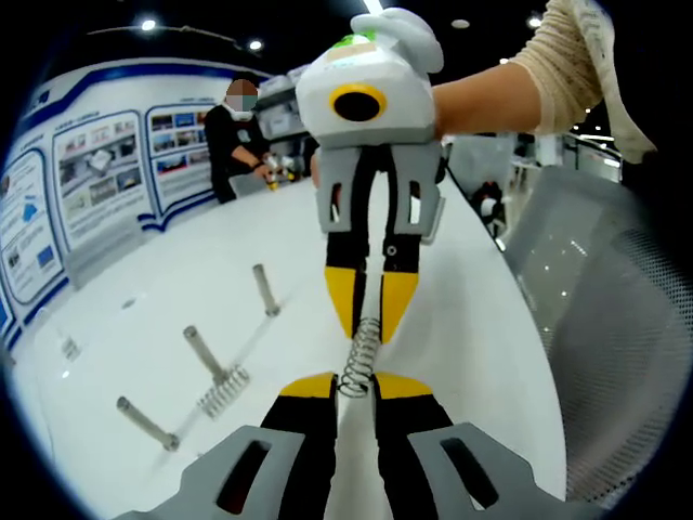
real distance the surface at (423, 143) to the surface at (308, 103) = 3 in.
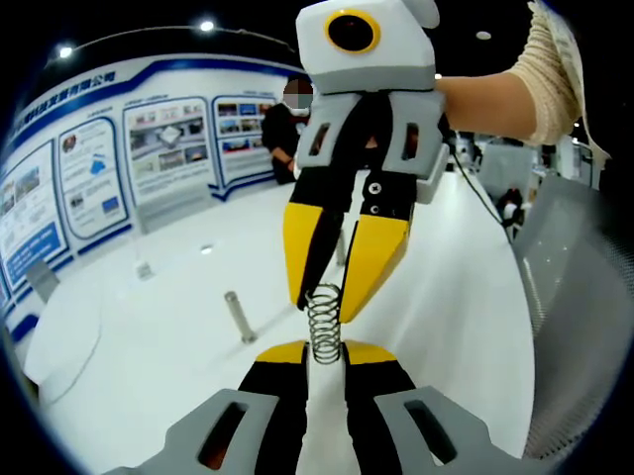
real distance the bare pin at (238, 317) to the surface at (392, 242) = 6 in.
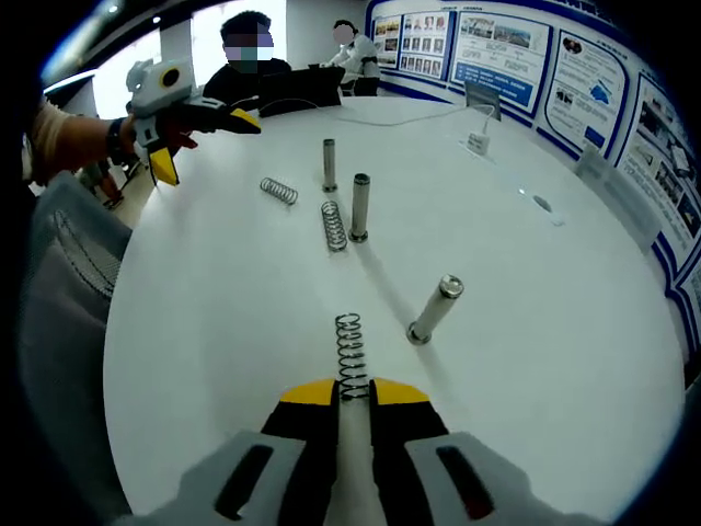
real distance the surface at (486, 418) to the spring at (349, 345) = 4 in.
